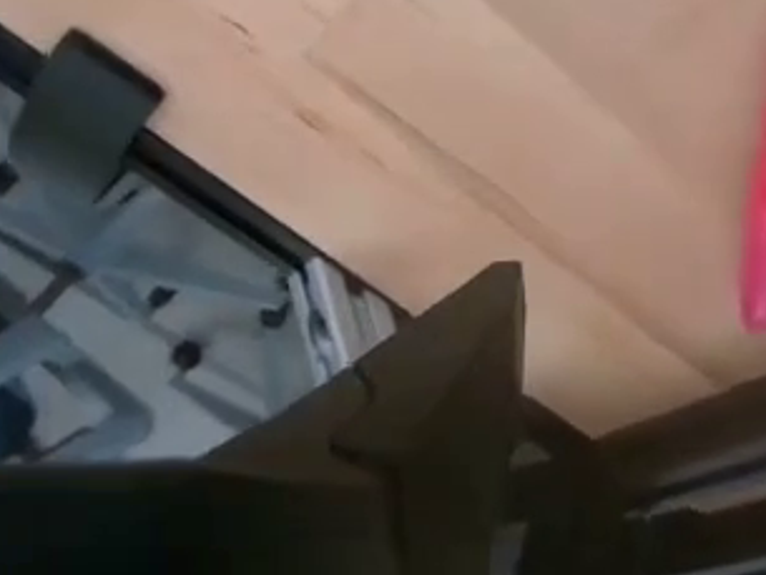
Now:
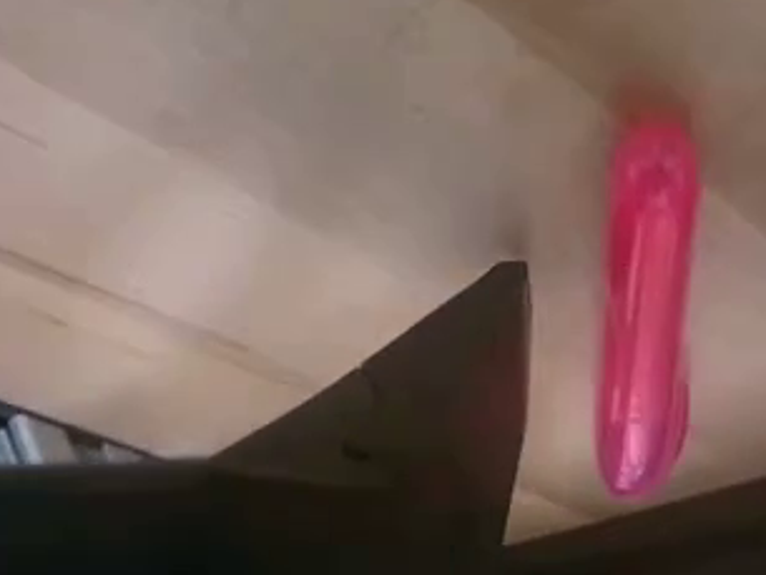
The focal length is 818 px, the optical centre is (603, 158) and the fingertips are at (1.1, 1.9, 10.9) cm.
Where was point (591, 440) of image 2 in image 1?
[737, 271]
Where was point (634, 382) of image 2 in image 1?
out of view
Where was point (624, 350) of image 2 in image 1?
out of view
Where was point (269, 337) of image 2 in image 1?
[530, 192]
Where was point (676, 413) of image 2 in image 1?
out of view
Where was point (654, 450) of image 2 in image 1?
out of view
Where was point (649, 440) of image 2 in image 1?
out of view
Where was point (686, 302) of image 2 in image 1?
out of view
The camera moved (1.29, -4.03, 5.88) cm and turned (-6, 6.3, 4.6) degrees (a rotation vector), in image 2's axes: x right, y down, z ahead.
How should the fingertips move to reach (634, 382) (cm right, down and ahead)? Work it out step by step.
Same point in image 1: out of view, so can't triangulate
Depth by eye: about 11.2 cm
Right of the camera = (x - centre x) * depth / focal length = (634 - 603) * 11.2 / 818 = 0.4 cm
Down from the camera = (y - centre y) * depth / focal length = (382 - 158) * 11.2 / 818 = 3.1 cm
From the fingertips = (right, down, depth) - fingertips = (0.4, 3.1, 11.2) - (1.1, 1.9, 10.9) = (-0.7, 1.2, 0.3) cm
Between the fingers? maybe
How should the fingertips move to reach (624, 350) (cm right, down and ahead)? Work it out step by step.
Same point in image 1: out of view, so can't triangulate
Depth by eye: about 10.8 cm
Right of the camera = (x - centre x) * depth / focal length = (624 - 603) * 10.8 / 818 = 0.3 cm
Down from the camera = (y - centre y) * depth / focal length = (350 - 158) * 10.8 / 818 = 2.5 cm
From the fingertips = (right, down, depth) - fingertips = (0.3, 2.5, 10.8) - (1.1, 1.9, 10.9) = (-0.8, 0.6, -0.1) cm
Between the fingers? yes
